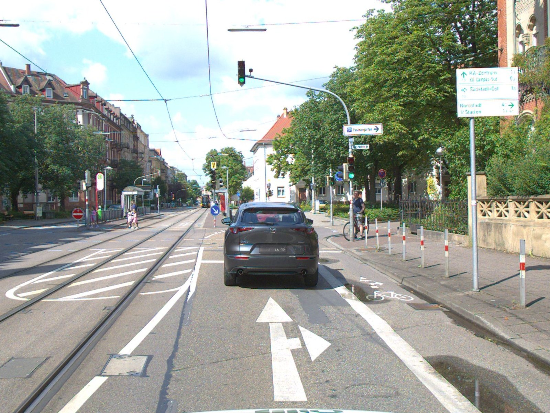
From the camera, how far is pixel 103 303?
330 inches

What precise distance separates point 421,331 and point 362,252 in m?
9.45

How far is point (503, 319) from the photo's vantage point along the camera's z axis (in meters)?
7.23

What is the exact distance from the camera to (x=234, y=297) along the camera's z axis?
920cm

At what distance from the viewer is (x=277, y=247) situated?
32.1 ft

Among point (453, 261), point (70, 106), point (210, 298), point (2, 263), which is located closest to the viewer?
point (210, 298)

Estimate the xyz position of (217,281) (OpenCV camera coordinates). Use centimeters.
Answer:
(-113, 141, 1095)

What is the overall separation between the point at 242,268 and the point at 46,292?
3416 millimetres

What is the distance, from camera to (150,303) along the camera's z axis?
330 inches

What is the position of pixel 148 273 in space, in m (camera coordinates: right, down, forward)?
(-2.73, 1.37, 11.92)

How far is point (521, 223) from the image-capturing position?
13707 millimetres

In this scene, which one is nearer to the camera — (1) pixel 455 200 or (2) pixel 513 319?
(2) pixel 513 319

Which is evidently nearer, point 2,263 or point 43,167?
point 2,263

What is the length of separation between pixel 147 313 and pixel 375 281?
511 centimetres

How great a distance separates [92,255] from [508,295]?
39.0ft

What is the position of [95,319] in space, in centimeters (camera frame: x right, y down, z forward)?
(-235, 141, 724)

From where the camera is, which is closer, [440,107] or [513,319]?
[513,319]

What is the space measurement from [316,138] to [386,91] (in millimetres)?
9234

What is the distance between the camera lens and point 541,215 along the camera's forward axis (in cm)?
1300

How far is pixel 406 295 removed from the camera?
955 cm

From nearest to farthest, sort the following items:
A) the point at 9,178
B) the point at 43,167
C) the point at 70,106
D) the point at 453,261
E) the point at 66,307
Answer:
the point at 66,307, the point at 453,261, the point at 9,178, the point at 43,167, the point at 70,106

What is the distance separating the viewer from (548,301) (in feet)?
26.3

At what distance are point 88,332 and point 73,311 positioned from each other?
138 cm
